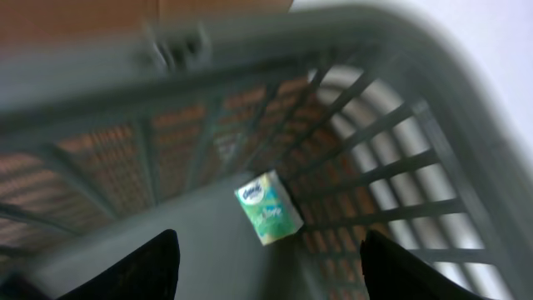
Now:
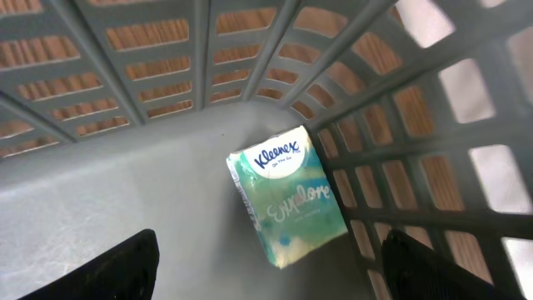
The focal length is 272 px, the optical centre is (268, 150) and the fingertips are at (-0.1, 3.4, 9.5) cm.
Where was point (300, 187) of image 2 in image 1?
[264, 209]
